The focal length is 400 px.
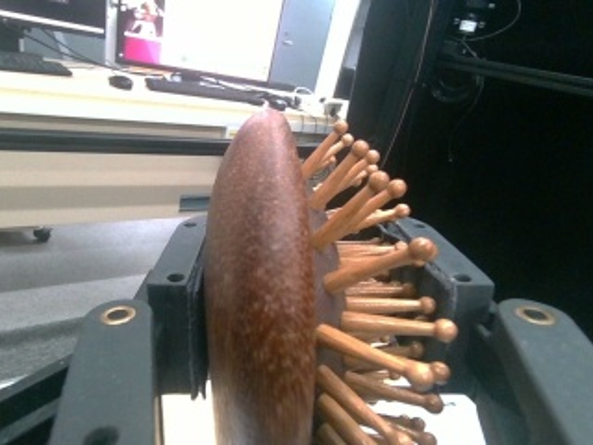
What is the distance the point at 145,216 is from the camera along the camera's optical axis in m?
1.363

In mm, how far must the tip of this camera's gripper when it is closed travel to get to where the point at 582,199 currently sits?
1232

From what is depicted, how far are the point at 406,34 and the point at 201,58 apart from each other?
75.2cm

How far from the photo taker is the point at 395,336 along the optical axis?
0.090 meters

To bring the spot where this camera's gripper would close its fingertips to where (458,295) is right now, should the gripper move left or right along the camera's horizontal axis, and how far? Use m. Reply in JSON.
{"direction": "right", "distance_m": 0.032}

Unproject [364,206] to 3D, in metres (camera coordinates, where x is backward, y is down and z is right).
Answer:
(-0.098, -0.004, 0.016)

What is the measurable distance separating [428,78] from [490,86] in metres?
0.180

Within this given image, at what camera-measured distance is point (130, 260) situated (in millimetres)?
1659

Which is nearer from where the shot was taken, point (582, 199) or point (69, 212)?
point (582, 199)

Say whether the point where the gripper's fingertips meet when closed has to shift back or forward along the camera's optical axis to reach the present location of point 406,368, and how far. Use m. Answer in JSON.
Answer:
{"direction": "back", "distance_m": 0.036}

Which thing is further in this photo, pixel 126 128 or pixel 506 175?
pixel 506 175

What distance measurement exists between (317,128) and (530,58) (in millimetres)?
691

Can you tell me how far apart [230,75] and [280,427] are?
1.685 meters

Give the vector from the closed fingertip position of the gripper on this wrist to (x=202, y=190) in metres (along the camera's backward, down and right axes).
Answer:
(-1.327, -0.125, -0.343)

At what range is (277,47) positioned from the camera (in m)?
1.651

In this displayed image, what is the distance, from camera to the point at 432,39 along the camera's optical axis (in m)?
1.234

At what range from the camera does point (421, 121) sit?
1.349m

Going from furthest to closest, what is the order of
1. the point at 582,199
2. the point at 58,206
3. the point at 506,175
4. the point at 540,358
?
the point at 506,175, the point at 58,206, the point at 582,199, the point at 540,358

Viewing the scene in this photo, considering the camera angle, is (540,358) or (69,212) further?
(69,212)

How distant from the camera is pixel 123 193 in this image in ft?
4.200

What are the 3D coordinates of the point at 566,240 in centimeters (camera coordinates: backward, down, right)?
(-114.8, 4.7, 72.3)

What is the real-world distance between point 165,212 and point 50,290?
51.0 centimetres

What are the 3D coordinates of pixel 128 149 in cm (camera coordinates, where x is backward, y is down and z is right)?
(-90.3, -17.1, -39.2)

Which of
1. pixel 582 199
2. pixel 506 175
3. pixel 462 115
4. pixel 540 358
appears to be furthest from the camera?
pixel 462 115

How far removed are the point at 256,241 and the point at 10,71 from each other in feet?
4.582

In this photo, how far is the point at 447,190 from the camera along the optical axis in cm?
145.2

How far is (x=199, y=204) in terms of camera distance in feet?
4.793
